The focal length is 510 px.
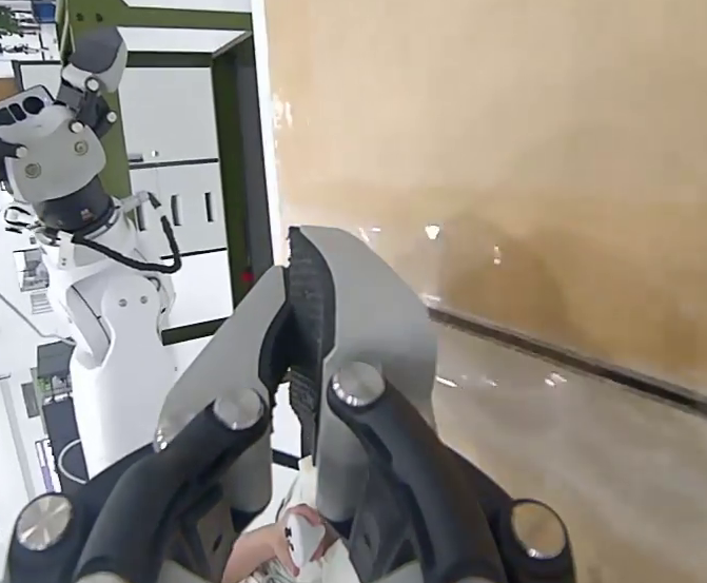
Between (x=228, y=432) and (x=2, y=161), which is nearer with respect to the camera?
(x=228, y=432)

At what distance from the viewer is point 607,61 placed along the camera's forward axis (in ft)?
0.27

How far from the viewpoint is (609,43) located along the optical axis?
0.08 m

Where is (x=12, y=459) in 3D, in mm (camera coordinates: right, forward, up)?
(-3816, 5237, -1883)

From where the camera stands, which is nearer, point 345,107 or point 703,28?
point 703,28

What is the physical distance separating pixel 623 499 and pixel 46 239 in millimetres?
406

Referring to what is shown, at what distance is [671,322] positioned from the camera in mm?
83

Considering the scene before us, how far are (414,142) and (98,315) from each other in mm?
369

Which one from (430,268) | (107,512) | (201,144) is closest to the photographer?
(107,512)

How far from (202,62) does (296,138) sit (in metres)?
1.02

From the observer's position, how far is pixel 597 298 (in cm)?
9.2

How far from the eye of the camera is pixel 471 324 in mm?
121

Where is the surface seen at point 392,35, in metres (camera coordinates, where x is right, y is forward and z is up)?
(0.009, 0.120, 0.063)

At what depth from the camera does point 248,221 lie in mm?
1155

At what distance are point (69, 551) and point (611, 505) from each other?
94mm

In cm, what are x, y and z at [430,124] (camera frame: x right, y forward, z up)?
(1.7, 11.7, 3.9)

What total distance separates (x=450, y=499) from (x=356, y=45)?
114 millimetres

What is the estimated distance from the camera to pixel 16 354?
211.96 inches

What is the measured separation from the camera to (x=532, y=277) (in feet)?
0.34

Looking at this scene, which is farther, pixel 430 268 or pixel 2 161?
pixel 2 161

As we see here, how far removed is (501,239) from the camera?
4.26 inches

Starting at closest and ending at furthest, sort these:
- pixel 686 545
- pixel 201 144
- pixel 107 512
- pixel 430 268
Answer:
1. pixel 107 512
2. pixel 686 545
3. pixel 430 268
4. pixel 201 144

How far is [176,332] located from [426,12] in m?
1.10
